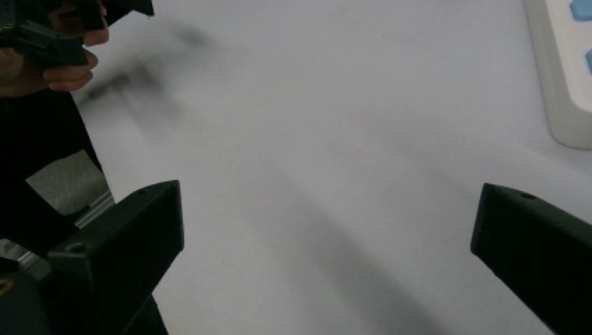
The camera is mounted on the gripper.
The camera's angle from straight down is 38°.
